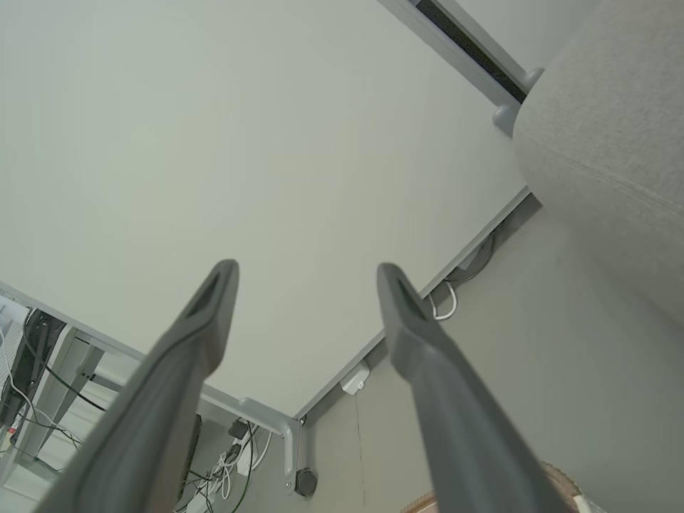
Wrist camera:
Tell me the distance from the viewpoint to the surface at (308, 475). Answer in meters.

0.916 metres.

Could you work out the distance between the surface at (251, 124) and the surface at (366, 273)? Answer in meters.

0.409 metres.

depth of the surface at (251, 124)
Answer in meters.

0.651 metres.

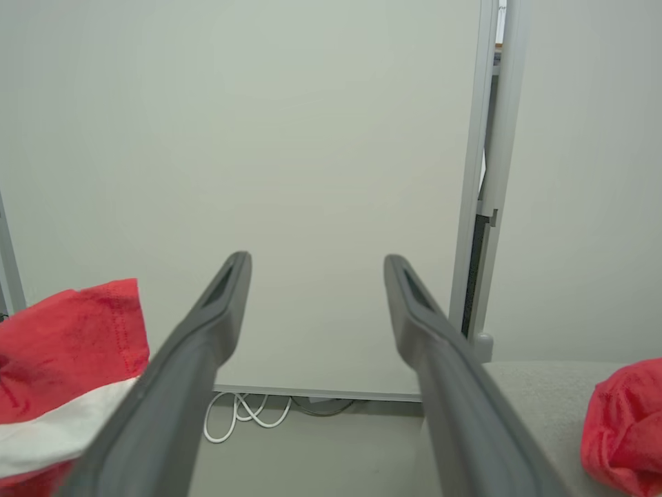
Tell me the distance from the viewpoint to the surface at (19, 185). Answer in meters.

0.674 metres.

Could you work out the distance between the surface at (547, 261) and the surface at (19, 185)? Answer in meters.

1.095 metres.

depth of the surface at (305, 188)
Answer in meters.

0.648 metres.

